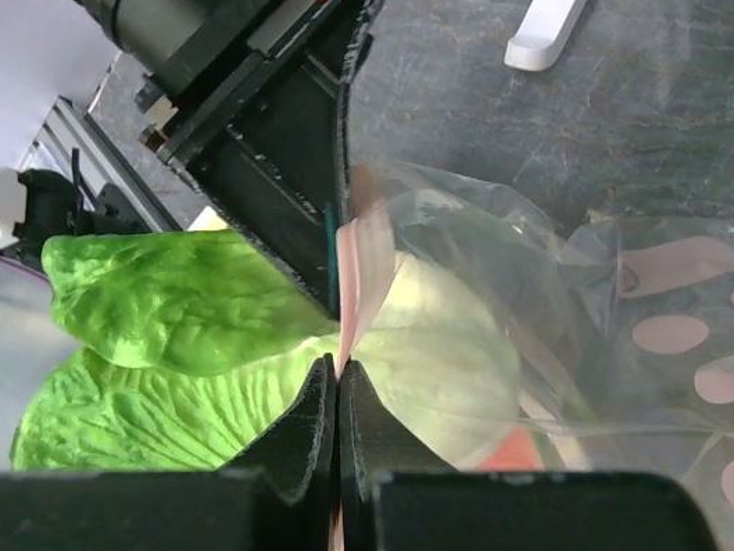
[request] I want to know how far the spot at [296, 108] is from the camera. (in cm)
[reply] About 19.1 centimeters from the camera.
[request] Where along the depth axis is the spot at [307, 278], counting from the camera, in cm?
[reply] The spot at [307, 278] sits about 19.8 centimeters away.
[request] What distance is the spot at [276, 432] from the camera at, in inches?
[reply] About 3.7 inches from the camera.
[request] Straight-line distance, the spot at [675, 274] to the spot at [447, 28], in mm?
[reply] The distance is about 259 millimeters.
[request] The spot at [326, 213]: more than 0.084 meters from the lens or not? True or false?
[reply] True
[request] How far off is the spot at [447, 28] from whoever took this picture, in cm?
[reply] The spot at [447, 28] sits about 44.4 centimeters away.
